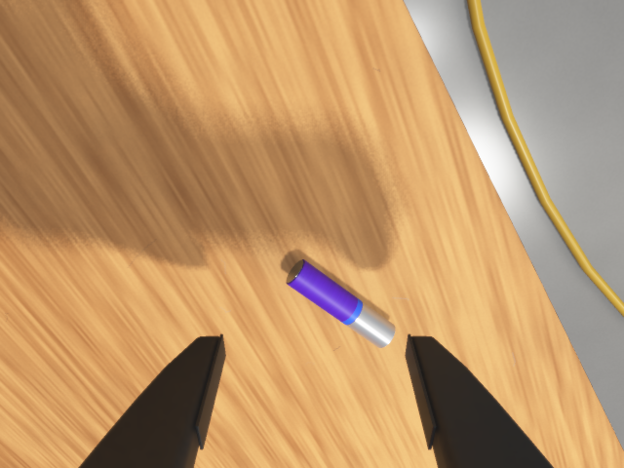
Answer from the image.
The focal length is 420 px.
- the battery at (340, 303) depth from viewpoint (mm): 148
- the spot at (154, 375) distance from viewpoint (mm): 178
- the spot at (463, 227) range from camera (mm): 145
